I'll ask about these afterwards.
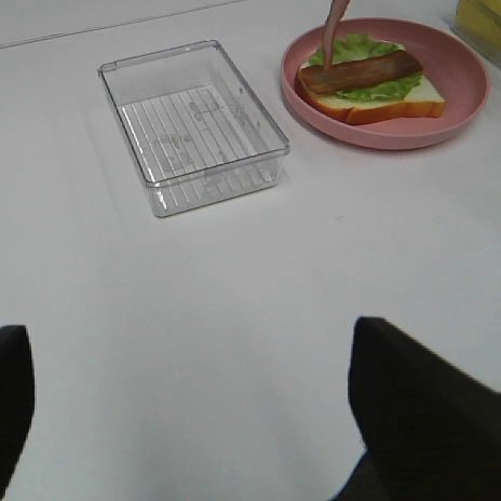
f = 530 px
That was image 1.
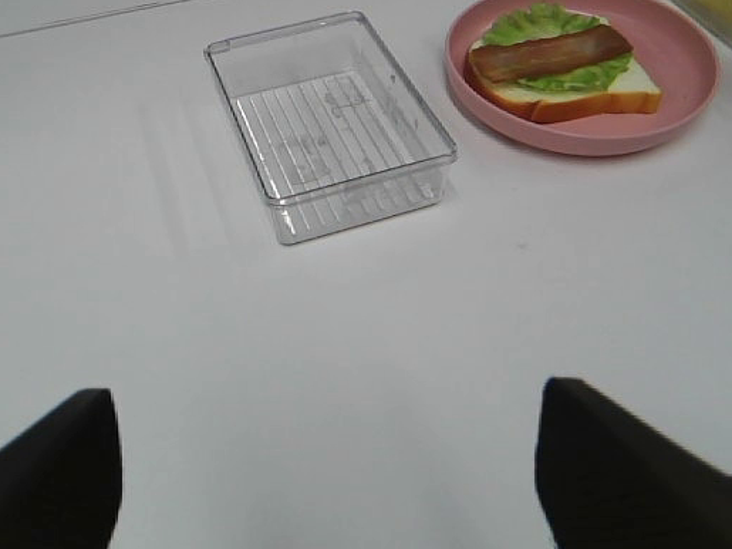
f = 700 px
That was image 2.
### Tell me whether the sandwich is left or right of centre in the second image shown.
right

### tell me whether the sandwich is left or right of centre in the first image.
right

